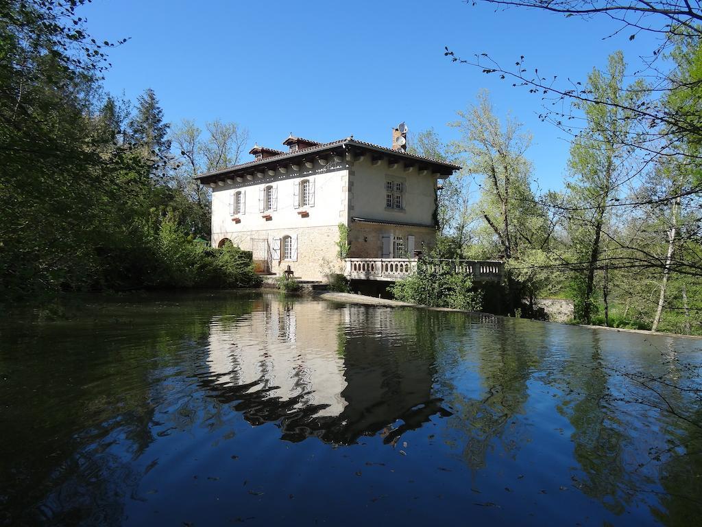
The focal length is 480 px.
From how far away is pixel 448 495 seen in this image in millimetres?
3355

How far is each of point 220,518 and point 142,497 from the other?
0.62 m

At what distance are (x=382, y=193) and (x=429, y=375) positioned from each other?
1728cm

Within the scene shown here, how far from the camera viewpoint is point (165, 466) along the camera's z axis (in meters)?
3.64

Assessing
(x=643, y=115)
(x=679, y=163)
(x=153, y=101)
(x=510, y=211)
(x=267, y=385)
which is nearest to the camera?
(x=643, y=115)

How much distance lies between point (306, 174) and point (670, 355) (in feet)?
60.4

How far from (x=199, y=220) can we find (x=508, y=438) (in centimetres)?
3721

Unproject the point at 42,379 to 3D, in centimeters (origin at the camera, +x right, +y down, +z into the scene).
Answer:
(-375, 141, 578)

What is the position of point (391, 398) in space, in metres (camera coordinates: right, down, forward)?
(0.47, 1.57, 5.52)

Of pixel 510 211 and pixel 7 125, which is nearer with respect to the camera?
pixel 7 125

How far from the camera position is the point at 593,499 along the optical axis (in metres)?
3.32

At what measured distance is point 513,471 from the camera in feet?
12.3

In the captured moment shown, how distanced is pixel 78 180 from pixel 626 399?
6.88 m

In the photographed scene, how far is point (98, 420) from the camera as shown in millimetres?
4520

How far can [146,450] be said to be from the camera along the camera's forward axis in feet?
12.8

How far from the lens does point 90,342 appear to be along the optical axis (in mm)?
8172

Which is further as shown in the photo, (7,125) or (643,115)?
(7,125)

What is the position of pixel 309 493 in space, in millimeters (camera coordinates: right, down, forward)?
(-291, 1611, 3338)

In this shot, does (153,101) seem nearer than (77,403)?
No

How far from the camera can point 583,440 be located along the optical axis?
433 cm

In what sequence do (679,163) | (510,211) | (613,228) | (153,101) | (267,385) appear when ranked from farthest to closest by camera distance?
(153,101) → (510,211) → (613,228) → (267,385) → (679,163)

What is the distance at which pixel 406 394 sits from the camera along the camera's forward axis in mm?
5664

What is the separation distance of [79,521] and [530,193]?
77.5 feet
